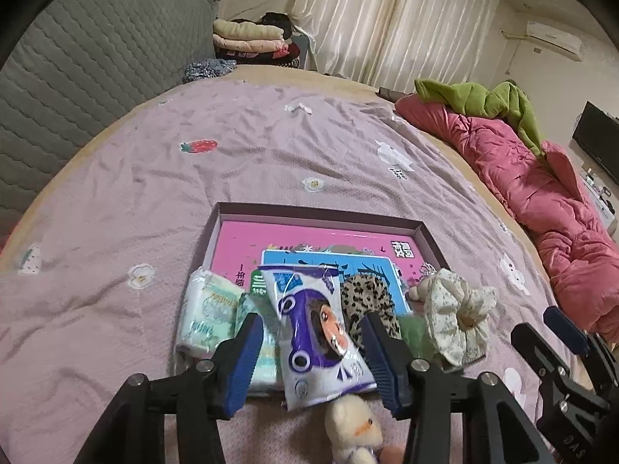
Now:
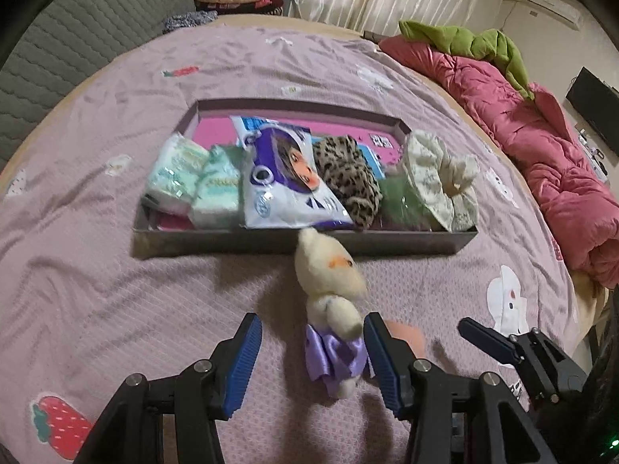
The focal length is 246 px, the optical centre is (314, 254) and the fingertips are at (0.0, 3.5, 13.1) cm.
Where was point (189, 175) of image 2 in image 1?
[221, 324]
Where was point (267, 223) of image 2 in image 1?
[304, 403]
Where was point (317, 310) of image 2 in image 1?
[341, 456]
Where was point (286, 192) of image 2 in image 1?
[321, 373]
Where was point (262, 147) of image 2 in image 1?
[297, 322]
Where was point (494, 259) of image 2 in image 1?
[500, 364]
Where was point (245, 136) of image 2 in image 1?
[279, 300]
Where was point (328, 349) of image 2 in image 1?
out of view
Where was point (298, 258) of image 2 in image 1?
[328, 422]
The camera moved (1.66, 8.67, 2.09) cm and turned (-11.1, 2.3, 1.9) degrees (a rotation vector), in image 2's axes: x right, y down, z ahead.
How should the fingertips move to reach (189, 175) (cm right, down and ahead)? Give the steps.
Same point in image 1: (221, 324)
Lens distortion: too large to triangulate
Estimated depth ≈ 16.9 cm
Right of the camera ≈ -10.0 cm
Down from the camera ≈ -6.3 cm
From the fingertips = (right, down, depth) - fingertips = (-10.0, -6.3, 16.9) - (0.0, 3.5, 13.1) = (-10.0, -9.8, 3.8) cm
Between the fingers? no
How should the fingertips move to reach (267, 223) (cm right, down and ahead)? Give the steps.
Same point in image 1: (304, 403)
Lens distortion: too large to triangulate
Estimated depth ≈ 13.6 cm
Right of the camera = (x - centre x) · depth / focal length = (267 - 314) · 13.6 / 246 = -2.6 cm
Down from the camera = (y - centre y) · depth / focal length = (223 - 254) · 13.6 / 246 = -1.7 cm
From the fingertips = (right, down, depth) - fingertips = (-2.6, -1.7, 13.6) - (0.0, 3.5, 13.1) = (-2.6, -5.2, 0.5) cm
Between the fingers? no
